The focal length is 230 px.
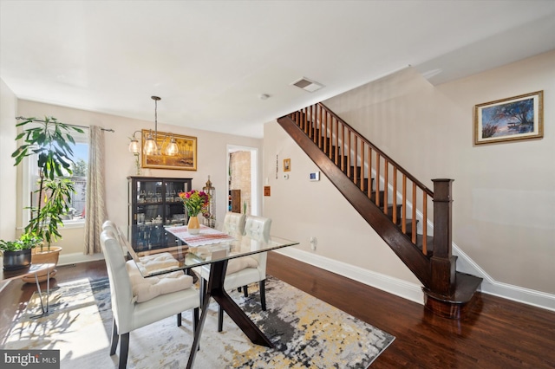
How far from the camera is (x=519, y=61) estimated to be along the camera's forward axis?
2.52 meters

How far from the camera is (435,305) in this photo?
2320mm

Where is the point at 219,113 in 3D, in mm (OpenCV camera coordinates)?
(-1026, -1257, 4148)

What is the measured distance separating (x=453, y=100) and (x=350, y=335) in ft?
10.0

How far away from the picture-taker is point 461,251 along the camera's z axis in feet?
9.63

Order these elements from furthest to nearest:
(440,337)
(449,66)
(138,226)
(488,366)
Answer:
(138,226), (449,66), (440,337), (488,366)

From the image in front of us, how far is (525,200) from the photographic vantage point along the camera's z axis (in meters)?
2.53

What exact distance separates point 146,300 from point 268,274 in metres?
2.03

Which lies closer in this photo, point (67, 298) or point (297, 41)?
point (297, 41)

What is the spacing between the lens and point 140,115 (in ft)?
13.8

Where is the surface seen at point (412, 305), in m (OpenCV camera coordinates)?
(1.45, 1.30, 2.51)

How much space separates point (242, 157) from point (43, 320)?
6.31 meters

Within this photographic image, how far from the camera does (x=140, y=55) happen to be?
228 cm

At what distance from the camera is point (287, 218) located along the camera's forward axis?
4.37 metres

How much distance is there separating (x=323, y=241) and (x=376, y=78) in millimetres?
2411

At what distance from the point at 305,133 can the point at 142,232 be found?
9.24 ft

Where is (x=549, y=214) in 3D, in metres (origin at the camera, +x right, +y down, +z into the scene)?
(2.79, 0.31, 2.39)

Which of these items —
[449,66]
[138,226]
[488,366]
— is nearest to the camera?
[488,366]

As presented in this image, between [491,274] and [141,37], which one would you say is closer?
[141,37]

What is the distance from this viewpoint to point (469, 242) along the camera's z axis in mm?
2893

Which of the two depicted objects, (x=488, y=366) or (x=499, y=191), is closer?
(x=488, y=366)

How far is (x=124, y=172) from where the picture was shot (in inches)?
167

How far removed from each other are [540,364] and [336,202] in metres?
2.35
